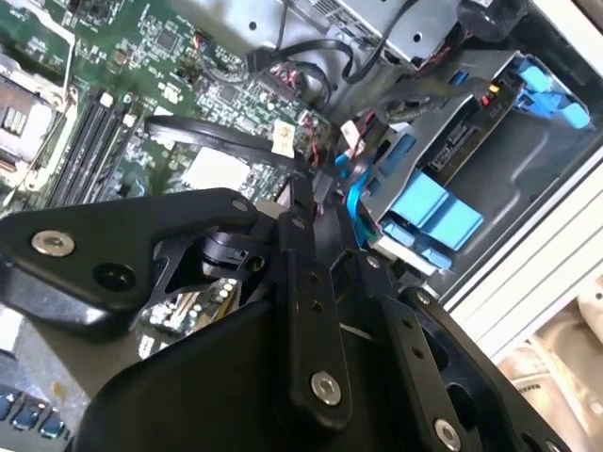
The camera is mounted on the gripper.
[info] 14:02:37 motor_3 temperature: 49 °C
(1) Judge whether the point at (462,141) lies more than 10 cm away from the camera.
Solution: Yep.
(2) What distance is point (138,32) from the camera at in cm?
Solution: 28
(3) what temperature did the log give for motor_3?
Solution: the log says motor_3 was at 49 °c.
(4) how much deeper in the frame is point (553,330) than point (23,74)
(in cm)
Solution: 39
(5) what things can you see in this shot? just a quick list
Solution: green circuit board, cables, blue plastic clips, black gripper
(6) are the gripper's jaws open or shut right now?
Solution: they look closed
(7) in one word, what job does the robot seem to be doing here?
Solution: disassembly
